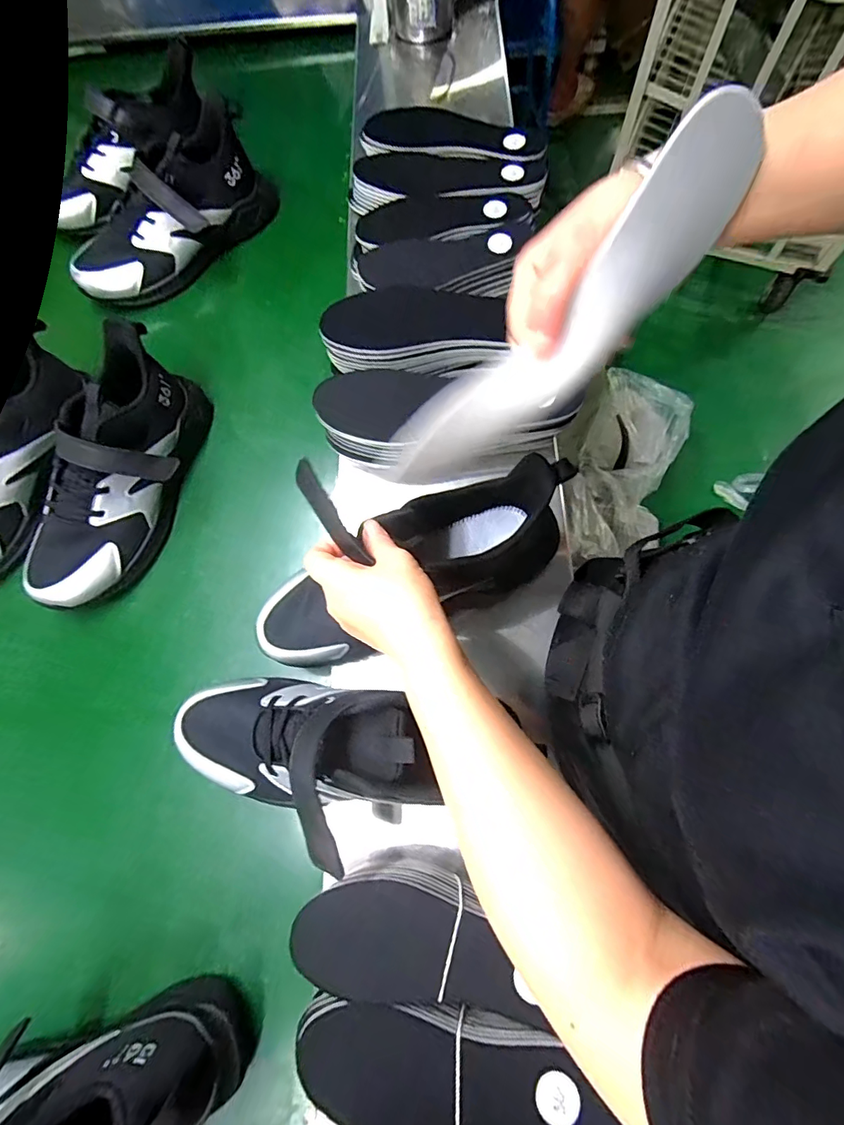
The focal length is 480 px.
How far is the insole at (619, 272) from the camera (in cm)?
26.1
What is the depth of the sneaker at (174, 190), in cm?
61.6
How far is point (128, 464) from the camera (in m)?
0.446
